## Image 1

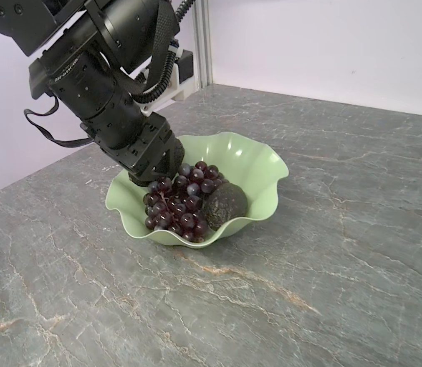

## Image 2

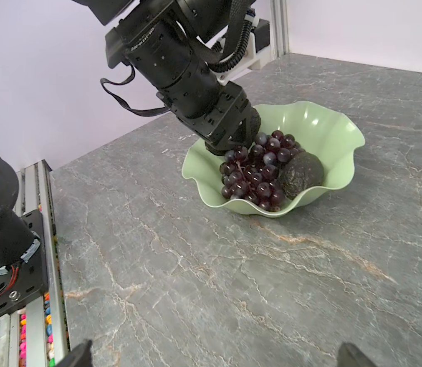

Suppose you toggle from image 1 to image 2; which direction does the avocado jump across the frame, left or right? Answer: right
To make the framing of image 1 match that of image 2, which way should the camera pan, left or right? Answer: left
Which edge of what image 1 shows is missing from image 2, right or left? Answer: right
